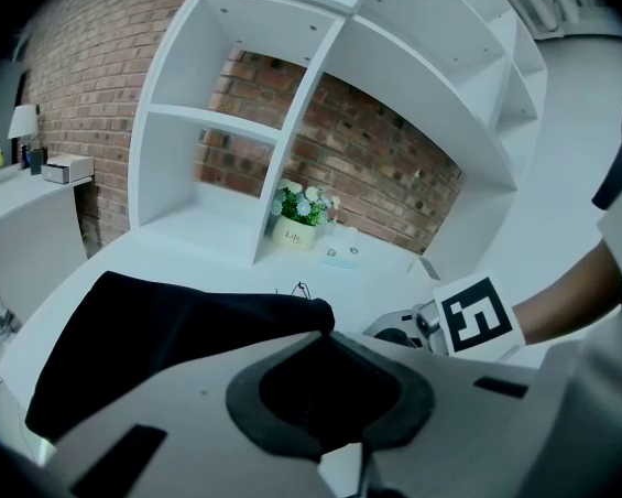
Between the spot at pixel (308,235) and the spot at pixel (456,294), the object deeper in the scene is the spot at pixel (308,235).
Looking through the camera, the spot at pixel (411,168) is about 552 mm away.
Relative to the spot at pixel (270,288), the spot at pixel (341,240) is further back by 171 mm.
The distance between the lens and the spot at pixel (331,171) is 547 mm.
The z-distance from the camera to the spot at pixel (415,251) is 758 mm.
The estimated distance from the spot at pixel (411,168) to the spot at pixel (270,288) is 663 mm.
